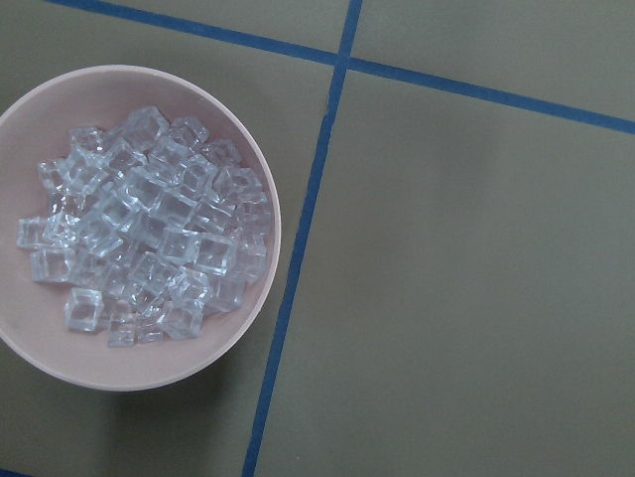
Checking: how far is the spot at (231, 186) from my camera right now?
Around 13.0 in
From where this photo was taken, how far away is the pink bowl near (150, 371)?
Around 12.0 in
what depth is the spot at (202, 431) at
Around 15.1 in
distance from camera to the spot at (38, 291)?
Around 13.1 in
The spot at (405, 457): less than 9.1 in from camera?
No
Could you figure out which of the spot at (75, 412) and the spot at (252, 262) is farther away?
The spot at (75, 412)
